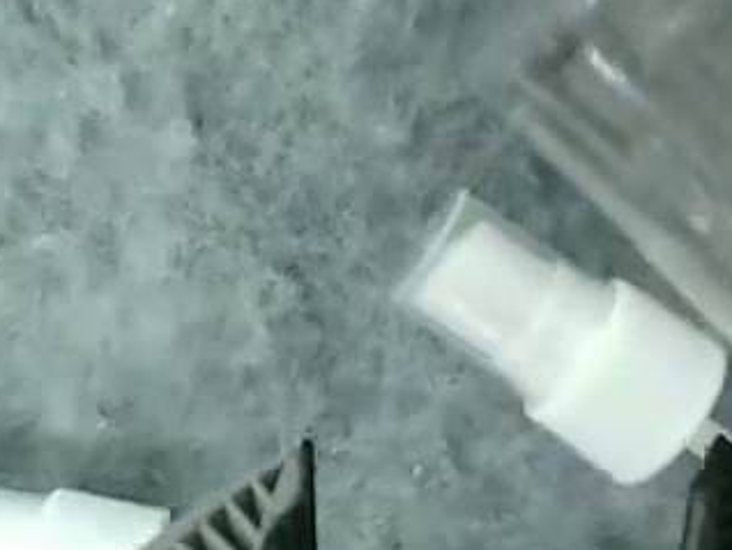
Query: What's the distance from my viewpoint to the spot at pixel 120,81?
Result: ~14.0 centimeters
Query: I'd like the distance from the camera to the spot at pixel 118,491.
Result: ~15.7 centimeters
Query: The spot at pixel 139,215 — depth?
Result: ~14.5 centimeters
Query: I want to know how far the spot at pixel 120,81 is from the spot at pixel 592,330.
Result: ~6.9 centimeters
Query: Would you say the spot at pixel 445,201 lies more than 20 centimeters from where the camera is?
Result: no
